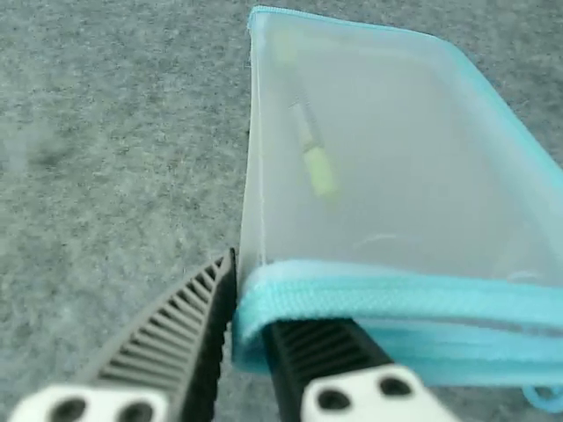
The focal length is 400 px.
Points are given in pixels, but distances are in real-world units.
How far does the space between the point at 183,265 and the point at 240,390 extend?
0.058 meters

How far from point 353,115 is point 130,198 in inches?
4.90

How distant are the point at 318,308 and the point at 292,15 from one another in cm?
20.4

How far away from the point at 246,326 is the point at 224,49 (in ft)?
0.573

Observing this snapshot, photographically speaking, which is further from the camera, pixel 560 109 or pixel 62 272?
pixel 560 109

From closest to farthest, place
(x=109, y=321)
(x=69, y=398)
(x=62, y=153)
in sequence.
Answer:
(x=69, y=398) → (x=109, y=321) → (x=62, y=153)

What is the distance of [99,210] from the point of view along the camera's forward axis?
0.620 feet

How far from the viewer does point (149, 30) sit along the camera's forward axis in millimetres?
231

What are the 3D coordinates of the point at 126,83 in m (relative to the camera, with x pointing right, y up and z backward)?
(-0.084, 0.072, -0.217)

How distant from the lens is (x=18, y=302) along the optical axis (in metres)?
0.173

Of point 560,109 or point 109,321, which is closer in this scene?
point 109,321

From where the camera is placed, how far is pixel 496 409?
0.521 feet

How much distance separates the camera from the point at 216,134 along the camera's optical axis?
0.672 feet

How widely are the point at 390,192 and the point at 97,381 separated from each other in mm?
158

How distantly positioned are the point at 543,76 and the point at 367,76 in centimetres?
9.5

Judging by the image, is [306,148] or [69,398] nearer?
[69,398]

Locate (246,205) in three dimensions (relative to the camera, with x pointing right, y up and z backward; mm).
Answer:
(-16, 5, -188)

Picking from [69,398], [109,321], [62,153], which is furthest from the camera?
[62,153]

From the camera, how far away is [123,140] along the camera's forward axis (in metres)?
0.203

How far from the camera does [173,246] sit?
0.182 metres

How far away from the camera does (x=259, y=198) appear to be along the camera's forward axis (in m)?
0.186

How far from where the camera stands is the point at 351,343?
0.291 feet

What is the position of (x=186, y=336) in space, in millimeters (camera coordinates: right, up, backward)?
(-21, -28, -91)
